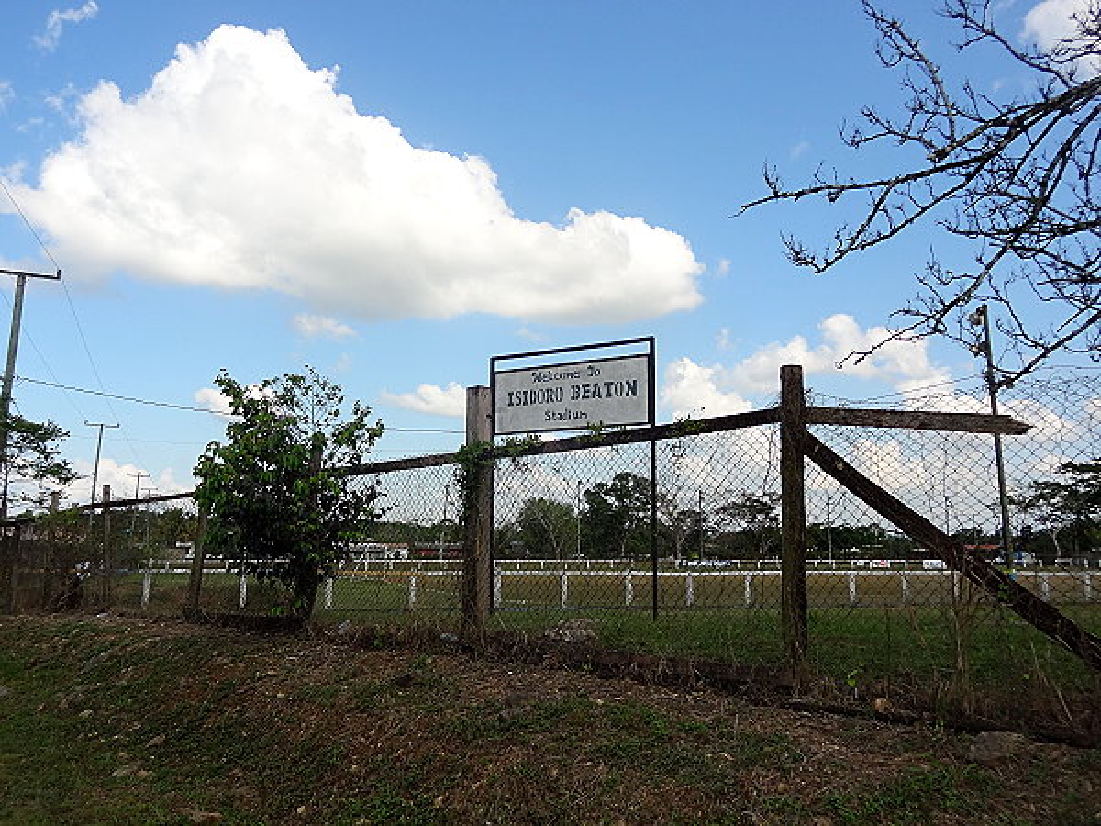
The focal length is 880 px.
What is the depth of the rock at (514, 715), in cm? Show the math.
Edges: (497, 714), (531, 711)
Actual size: about 20.7 cm
Size in the image = sqrt((531 - 497)^2 + (714 - 711)^2) = 34 px
Distance = focal length * actual size / size in the image = 880 * 20.7 / 34 = 535.8 cm
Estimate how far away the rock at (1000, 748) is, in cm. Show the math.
Edges: (968, 747), (1025, 747)
Actual size: about 26.3 cm
Size in the image = 1025 - 968 = 57 px
Distance = focal length * actual size / size in the image = 880 * 26.3 / 57 = 406.0 cm
